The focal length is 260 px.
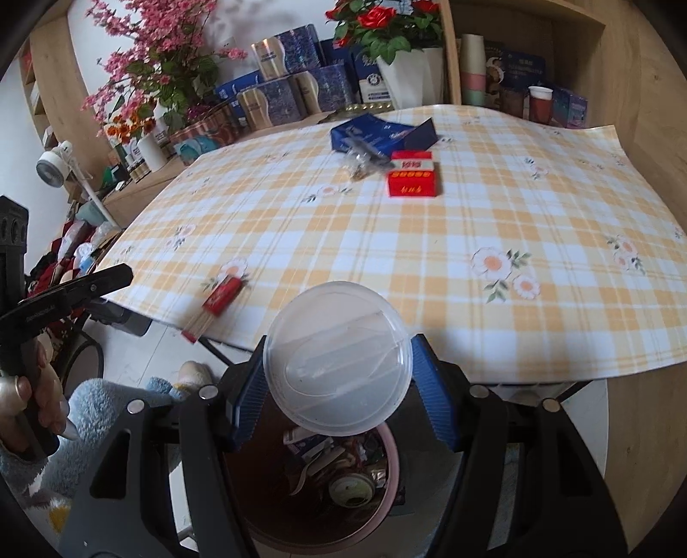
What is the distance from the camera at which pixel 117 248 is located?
436 mm

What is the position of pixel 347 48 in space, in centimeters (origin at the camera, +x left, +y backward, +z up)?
(-1.0, -60.5, 71.4)

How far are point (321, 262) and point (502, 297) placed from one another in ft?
0.554

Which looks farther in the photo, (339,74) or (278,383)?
(339,74)

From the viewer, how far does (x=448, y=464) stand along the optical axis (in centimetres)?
44.9

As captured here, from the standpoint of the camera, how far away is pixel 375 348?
106 millimetres

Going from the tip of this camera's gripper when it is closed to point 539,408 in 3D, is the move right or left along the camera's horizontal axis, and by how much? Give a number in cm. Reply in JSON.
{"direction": "right", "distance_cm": 6.2}

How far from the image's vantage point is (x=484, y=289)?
0.198m

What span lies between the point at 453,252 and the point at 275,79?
0.842 m

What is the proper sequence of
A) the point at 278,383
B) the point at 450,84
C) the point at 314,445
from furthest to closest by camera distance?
the point at 450,84 → the point at 314,445 → the point at 278,383

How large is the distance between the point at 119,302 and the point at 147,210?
33.4 centimetres

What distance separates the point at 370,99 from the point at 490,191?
67.2 centimetres

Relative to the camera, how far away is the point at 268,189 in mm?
389

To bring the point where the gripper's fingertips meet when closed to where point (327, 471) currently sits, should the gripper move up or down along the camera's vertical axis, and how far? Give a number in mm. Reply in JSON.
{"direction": "down", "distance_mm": 298}

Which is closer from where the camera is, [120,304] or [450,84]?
[120,304]

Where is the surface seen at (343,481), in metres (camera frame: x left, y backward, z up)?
(0.001, -0.375, -0.377)

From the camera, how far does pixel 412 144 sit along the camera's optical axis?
345 mm

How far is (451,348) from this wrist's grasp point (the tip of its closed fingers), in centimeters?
8.9

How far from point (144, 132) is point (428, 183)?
4.265 ft

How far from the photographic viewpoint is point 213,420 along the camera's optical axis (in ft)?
0.210

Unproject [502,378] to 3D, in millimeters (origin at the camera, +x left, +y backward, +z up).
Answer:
(-109, -149, -71)

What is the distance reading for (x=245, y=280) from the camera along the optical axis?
0.264 meters

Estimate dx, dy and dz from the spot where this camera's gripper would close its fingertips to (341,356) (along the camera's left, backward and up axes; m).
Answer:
(0.002, 0.026, 0.004)

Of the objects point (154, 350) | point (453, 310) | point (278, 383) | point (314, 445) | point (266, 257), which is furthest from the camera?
point (154, 350)

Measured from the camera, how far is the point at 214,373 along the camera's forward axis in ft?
2.451

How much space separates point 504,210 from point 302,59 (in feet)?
2.517

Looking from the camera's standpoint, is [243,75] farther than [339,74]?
Yes
